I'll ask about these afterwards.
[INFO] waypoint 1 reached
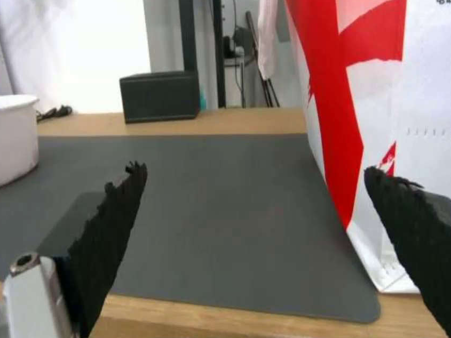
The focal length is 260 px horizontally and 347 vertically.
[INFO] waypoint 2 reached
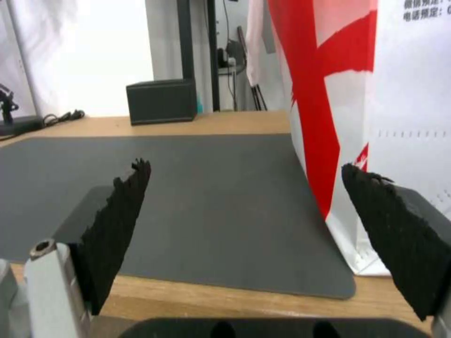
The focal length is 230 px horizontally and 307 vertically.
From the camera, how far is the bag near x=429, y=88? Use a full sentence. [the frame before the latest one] The distance from the camera to the bag near x=429, y=88 is 171 millimeters.
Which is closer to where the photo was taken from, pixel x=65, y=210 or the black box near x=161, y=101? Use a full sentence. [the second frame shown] Between pixel x=65, y=210 and the black box near x=161, y=101, the one more in the foreground is pixel x=65, y=210.
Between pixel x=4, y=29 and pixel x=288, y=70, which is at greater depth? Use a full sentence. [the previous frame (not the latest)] When pixel x=4, y=29 and pixel x=288, y=70 are compared by camera distance, the farther is pixel x=288, y=70.
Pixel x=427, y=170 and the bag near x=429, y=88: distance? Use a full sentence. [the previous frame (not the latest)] The vector from pixel x=427, y=170 to the bag near x=429, y=88 has a length of 44 millimeters.
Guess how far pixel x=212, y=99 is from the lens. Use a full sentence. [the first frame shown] Pixel x=212, y=99 has a depth from the camera of 1560 millimeters.
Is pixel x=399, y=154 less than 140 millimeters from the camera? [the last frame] No
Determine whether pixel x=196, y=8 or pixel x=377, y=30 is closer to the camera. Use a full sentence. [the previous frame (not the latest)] Between pixel x=196, y=8 and pixel x=377, y=30, the one that comes first in depth is pixel x=377, y=30.
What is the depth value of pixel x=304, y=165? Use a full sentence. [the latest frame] Seen from the camera, pixel x=304, y=165 lies at a depth of 263 millimeters.
